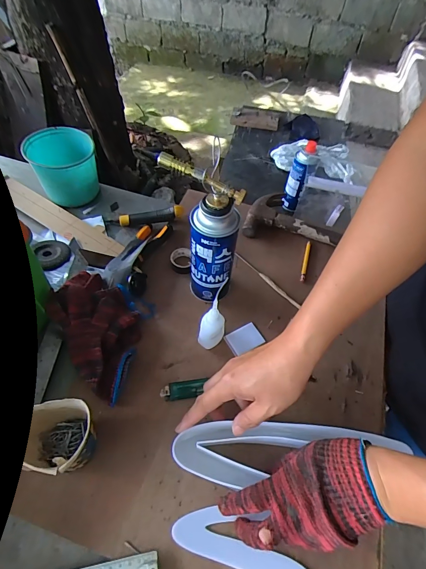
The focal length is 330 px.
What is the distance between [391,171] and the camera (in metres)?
0.311

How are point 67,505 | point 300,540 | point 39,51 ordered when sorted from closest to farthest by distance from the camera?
point 300,540
point 67,505
point 39,51

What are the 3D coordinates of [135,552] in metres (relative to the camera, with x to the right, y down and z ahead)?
(-0.084, 0.289, 0.354)

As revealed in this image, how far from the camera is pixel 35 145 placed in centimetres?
63.5

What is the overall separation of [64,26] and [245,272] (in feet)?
3.775

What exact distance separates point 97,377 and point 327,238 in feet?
1.512

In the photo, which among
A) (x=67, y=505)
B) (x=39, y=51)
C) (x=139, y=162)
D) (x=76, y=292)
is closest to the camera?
(x=67, y=505)

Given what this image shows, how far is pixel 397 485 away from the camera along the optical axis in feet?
0.984

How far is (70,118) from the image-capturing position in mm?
1347

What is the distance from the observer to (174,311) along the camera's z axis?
530 millimetres

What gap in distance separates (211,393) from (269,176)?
33.49 inches

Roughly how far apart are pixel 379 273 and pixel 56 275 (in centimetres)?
48.6

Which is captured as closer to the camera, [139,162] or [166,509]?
[166,509]

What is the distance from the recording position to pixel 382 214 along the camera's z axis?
314 millimetres

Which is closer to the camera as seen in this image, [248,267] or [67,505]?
[67,505]

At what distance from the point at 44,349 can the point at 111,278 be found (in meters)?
0.143

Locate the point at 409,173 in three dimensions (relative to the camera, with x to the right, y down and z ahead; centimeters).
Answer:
(18.0, -10.2, 30.1)

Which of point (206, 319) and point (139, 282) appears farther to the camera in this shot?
point (139, 282)

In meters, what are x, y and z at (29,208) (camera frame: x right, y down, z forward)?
(-0.364, -0.150, 0.648)

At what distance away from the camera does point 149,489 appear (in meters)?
0.390

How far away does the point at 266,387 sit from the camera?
13.76 inches

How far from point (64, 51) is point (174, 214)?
992 millimetres

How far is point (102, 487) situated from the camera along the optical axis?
1.272ft
